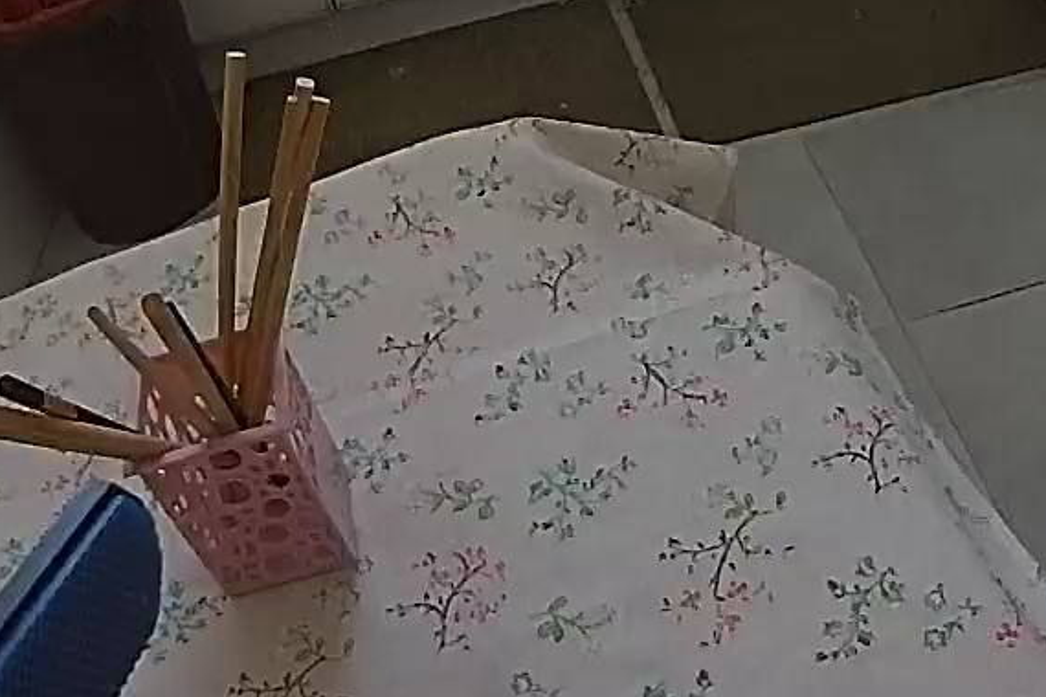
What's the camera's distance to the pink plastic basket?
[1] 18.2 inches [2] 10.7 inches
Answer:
[1] 18.2 inches
